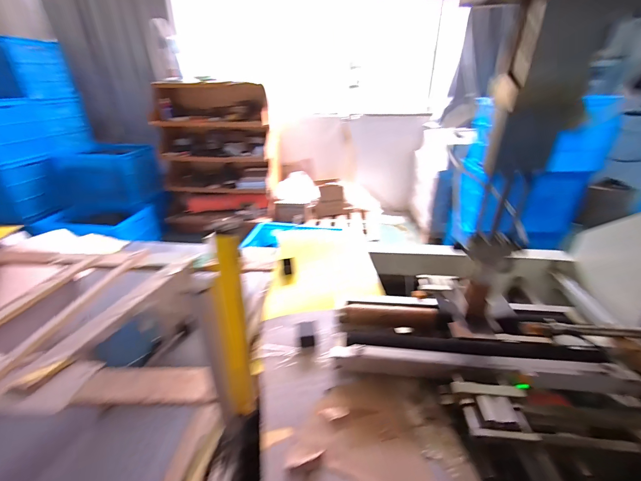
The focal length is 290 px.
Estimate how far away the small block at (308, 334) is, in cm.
67.8
